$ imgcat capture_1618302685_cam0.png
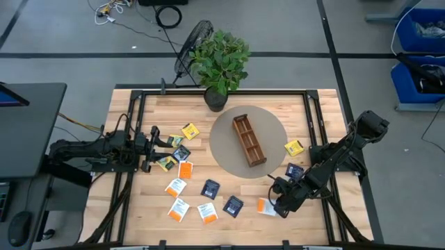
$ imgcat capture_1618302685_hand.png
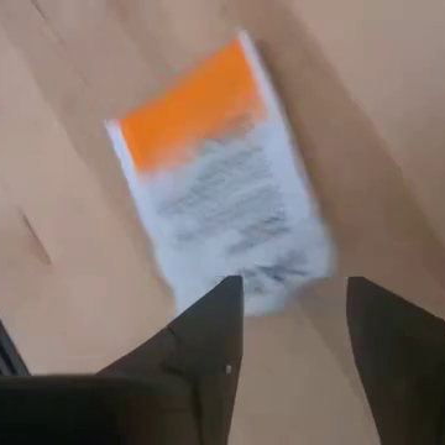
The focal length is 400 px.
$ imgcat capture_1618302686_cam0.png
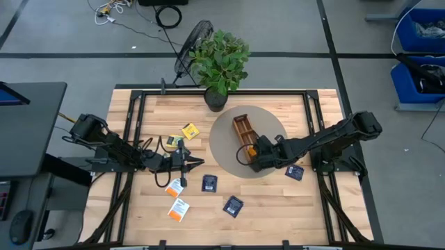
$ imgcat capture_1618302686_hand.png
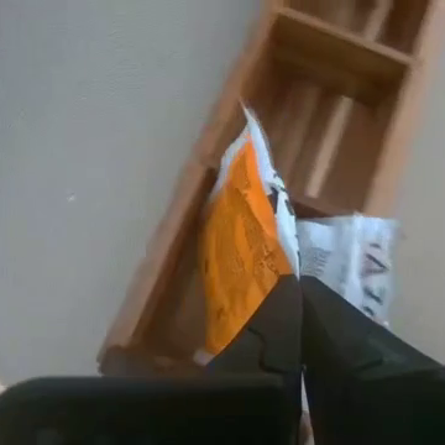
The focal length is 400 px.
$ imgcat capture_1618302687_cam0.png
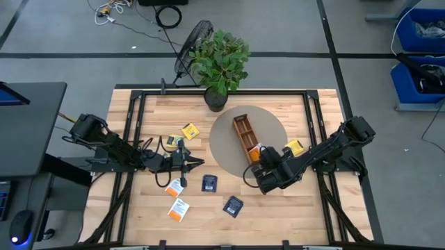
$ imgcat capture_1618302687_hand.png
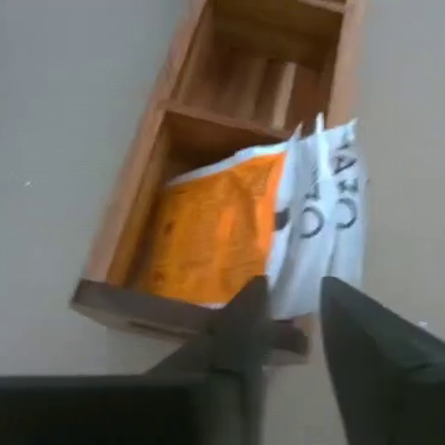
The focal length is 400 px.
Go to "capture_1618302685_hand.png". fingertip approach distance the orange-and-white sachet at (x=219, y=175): 0.035m.
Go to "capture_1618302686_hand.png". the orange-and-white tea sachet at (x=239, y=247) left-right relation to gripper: Left.
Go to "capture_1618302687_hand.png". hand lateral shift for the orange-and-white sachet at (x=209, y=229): Left: 0.028m.
